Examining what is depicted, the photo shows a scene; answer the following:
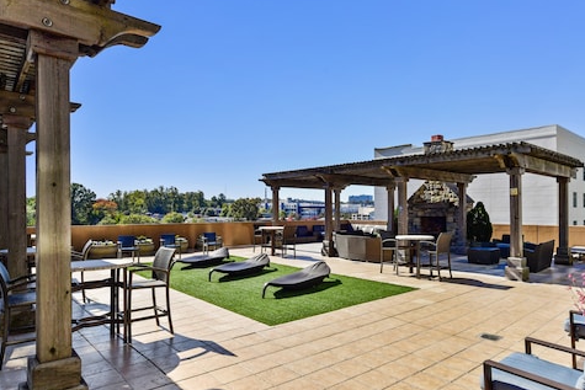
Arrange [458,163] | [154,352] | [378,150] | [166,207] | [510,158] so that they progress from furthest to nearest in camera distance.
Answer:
[166,207] → [378,150] → [458,163] → [510,158] → [154,352]

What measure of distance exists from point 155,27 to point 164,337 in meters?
3.43

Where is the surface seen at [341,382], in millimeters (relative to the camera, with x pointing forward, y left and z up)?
(3069, -446, -1664)

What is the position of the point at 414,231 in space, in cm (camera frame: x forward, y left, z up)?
(1478, -522, -159)

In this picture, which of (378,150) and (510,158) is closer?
(510,158)

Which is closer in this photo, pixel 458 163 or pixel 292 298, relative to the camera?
pixel 292 298

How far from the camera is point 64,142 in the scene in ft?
8.78

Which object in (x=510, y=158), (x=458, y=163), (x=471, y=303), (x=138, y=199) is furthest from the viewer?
(x=138, y=199)

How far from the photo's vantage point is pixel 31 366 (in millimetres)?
2549

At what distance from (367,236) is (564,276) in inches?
202

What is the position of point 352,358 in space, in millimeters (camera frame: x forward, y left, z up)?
(3578, -634, -1696)

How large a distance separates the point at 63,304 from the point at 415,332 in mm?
3716

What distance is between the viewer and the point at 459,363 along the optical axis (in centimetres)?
337

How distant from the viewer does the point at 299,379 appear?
3.15 meters

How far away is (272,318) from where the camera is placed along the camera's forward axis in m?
5.04

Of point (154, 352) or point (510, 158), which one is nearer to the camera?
point (154, 352)

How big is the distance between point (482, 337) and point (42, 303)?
14.4 ft

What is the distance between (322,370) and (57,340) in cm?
217

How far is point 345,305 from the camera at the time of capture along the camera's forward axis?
5654 mm

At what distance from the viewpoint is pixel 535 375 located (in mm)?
1853

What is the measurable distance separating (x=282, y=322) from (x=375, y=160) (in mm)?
6923

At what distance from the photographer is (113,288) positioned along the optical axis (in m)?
4.42

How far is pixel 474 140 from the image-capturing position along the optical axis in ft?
72.3
